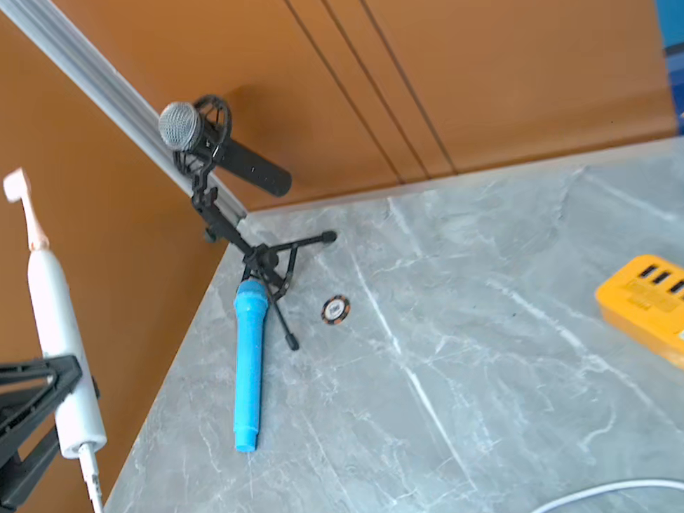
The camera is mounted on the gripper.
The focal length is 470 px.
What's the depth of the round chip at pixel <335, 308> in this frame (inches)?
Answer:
24.5 inches.
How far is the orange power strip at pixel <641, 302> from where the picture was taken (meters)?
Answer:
0.432 meters.
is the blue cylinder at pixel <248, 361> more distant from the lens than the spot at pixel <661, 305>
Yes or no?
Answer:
Yes.
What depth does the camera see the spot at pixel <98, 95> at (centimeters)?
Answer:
69.2 centimeters.
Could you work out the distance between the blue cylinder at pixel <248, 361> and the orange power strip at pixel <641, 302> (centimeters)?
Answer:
38.8 centimeters.
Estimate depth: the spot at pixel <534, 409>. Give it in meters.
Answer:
0.447 meters.
